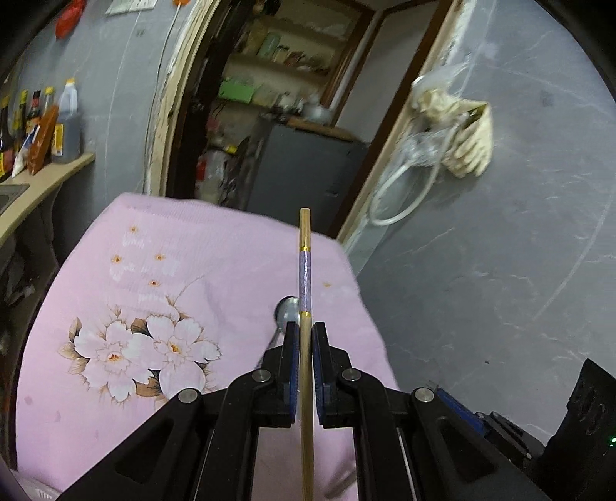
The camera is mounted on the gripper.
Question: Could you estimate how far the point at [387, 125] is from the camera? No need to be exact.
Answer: Maybe 68 centimeters.

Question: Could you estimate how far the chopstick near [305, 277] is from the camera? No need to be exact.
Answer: Maybe 14 centimeters.

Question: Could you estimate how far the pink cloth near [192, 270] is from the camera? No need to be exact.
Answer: Maybe 30 centimeters.

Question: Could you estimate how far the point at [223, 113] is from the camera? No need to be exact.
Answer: Maybe 149 centimeters.

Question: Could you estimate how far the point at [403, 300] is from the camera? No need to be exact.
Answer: Maybe 75 centimeters.

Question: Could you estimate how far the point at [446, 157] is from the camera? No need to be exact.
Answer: Maybe 51 centimeters.

